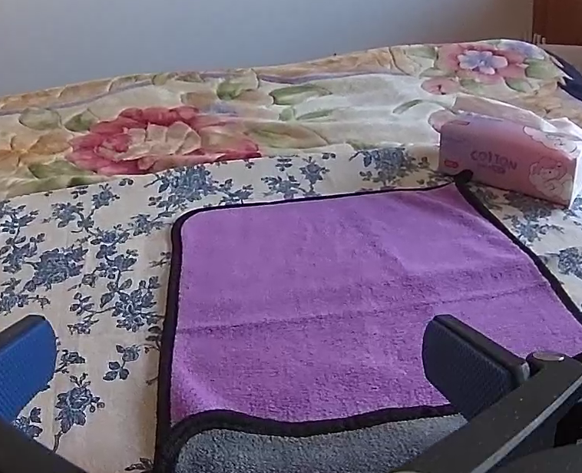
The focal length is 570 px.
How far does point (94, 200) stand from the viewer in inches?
22.32

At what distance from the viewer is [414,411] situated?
0.960 ft

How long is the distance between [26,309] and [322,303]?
220 mm

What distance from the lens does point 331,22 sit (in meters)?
1.715

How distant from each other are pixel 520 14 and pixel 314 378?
6.181 feet

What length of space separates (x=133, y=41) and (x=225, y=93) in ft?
2.853

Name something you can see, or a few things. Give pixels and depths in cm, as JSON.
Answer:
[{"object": "once-folded purple towel", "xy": [359, 301], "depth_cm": 40.0}]

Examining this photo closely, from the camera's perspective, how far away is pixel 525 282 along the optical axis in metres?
0.407

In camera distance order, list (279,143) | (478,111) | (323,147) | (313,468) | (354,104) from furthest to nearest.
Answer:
(354,104), (279,143), (323,147), (478,111), (313,468)

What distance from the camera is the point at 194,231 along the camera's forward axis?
1.634 ft

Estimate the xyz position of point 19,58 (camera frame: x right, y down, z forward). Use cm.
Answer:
(-84.0, -54.5, 157.1)

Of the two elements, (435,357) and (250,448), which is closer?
(435,357)

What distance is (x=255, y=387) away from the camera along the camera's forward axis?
326 mm

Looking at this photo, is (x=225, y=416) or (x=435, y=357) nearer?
(x=435, y=357)

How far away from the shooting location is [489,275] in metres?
0.417

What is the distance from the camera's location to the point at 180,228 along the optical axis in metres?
0.502

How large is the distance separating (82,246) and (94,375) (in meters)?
0.180

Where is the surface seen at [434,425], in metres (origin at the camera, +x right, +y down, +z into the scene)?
(0.076, 0.099, 0.283)
